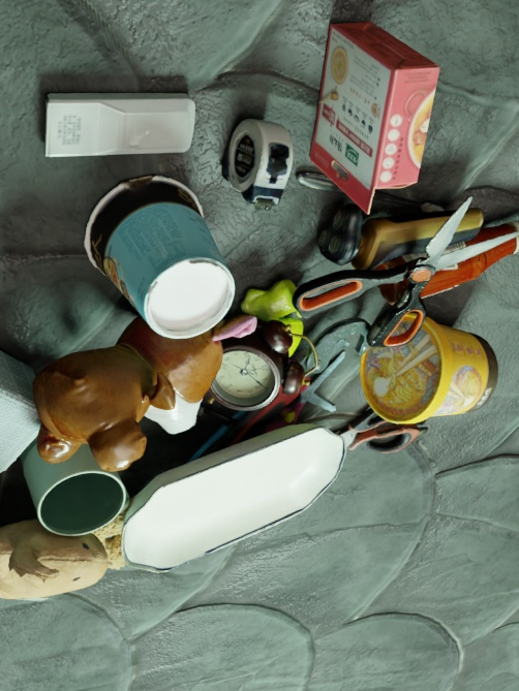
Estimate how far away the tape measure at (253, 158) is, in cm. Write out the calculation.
Edge pixels: (259, 119), (259, 207)
Physical size ≈ 7.6 cm
Apparent size = 207 - 119 = 88 px
Focal length ≈ 950 px
Distance from the camera = focal length × physical size / apparent size = 950 × 7.6 / 88 = 82.0 cm
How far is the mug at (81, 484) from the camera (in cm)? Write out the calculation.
Edge pixels: (28, 488), (126, 488)
Physical size ≈ 9.5 cm
Apparent size = 126 - 28 = 98 px
Distance from the camera = focal length × physical size / apparent size = 950 × 9.5 / 98 = 92.1 cm
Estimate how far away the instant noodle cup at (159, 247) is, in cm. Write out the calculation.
Edge pixels: (107, 192), (222, 321)
Physical size ≈ 14.7 cm
Apparent size = √((222 - 107)² + (321 - 192)²) = 173 px
Distance from the camera = focal length × physical size / apparent size = 950 × 14.7 / 173 = 80.7 cm
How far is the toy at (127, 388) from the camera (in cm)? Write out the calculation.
Edge pixels: (37, 442), (257, 325)
Physical size ≈ 22.0 cm
Apparent size = √((257 - 37)² + (442 - 325)²) = 249 px
Distance from the camera = focal length × physical size / apparent size = 950 × 22.0 / 249 = 83.9 cm
